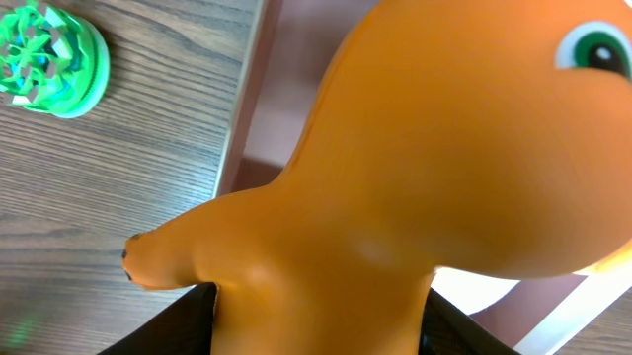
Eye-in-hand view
### Would the tool's pointing direction hit within 2 in of the green toy at (53, 47)? Write 1 for yes and 0 for no.
0

### What is the remaining forward travel for the fingers to reach the green toy at (53, 47), in inches? Round it. Number only.
3

